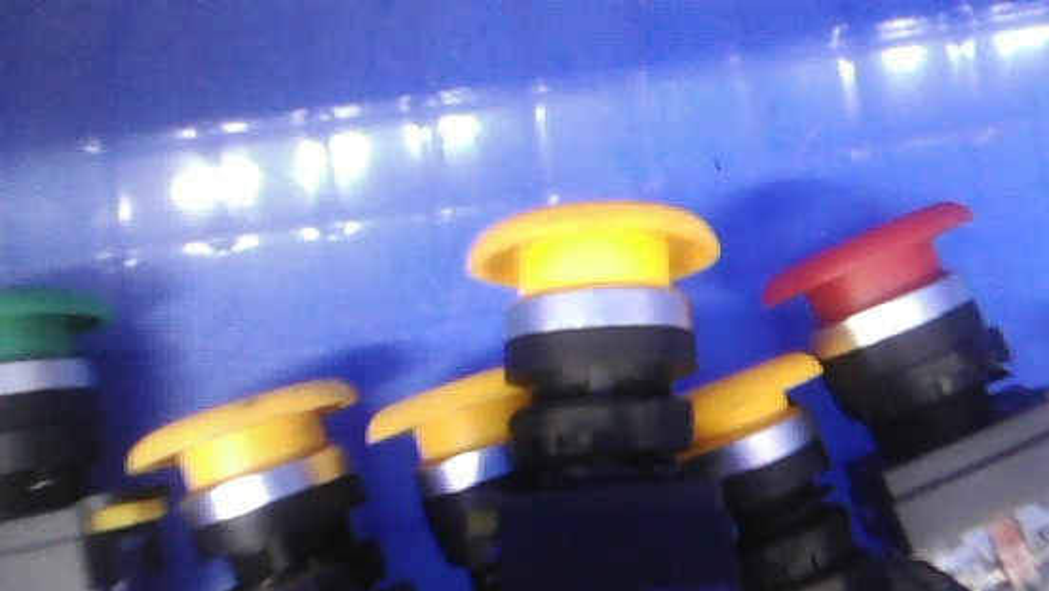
The red button located at [888, 261] sits 6 inches from the camera.
Of the orange-yellow round-topped button located at [576, 246] and the yellow button located at [462, 417], the one in front from the camera's view is the orange-yellow round-topped button.
Measured point to point, the red button located at [888, 261] and the yellow button located at [462, 417] are 3 inches apart.
